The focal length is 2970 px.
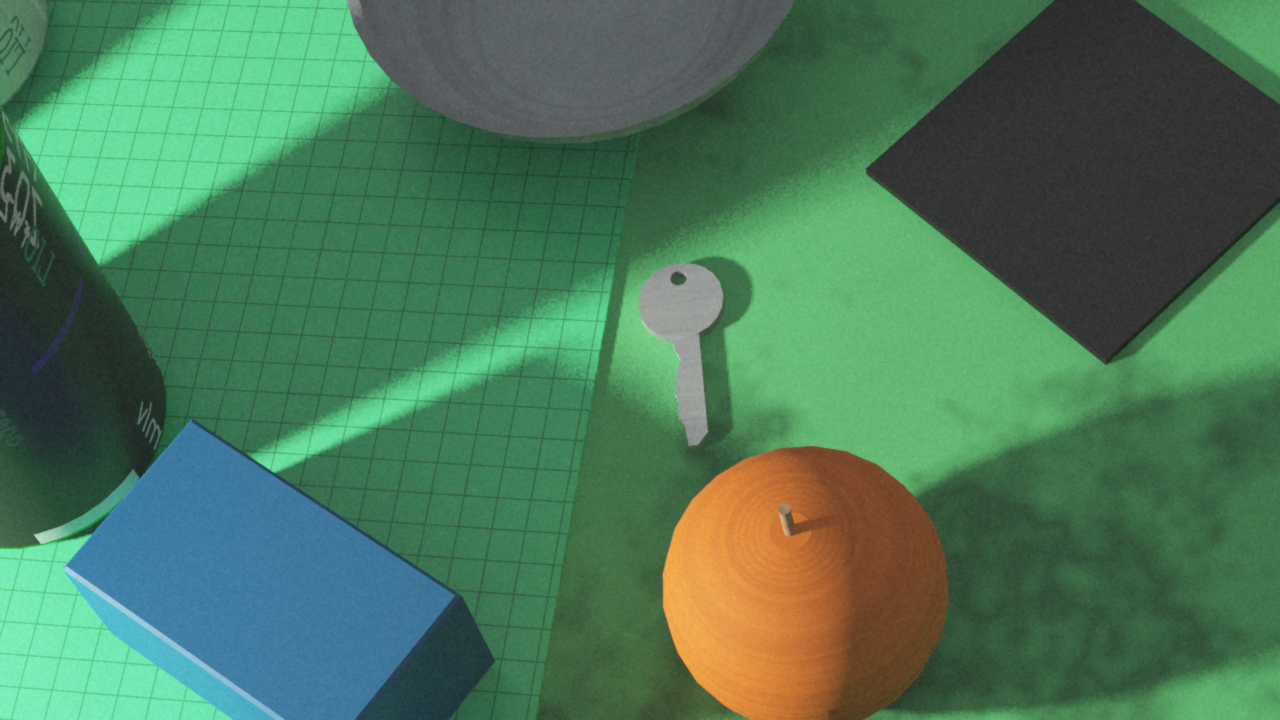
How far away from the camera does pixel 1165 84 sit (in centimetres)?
71.2

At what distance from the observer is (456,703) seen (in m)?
0.66

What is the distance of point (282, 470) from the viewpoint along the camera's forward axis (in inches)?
27.58

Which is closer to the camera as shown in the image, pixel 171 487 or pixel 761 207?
pixel 171 487

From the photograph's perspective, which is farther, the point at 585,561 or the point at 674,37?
the point at 674,37

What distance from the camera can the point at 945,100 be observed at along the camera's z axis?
72.0 cm

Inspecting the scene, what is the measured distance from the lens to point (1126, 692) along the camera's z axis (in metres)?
0.64

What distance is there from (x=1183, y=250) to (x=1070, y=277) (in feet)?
0.09

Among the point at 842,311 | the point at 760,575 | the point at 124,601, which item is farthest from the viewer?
the point at 842,311

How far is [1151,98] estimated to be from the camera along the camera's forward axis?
0.71 metres

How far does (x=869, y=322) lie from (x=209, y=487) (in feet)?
0.52

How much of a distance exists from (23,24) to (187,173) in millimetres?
59

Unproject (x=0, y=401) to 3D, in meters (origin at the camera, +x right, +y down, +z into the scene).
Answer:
(-0.139, 0.009, 0.644)

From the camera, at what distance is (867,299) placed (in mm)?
700

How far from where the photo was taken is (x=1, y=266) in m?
0.62

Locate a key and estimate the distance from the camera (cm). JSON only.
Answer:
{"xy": [684, 330], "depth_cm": 70.0}

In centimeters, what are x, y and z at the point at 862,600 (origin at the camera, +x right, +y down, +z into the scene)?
(4.5, 4.9, 60.7)

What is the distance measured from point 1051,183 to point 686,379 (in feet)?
0.32
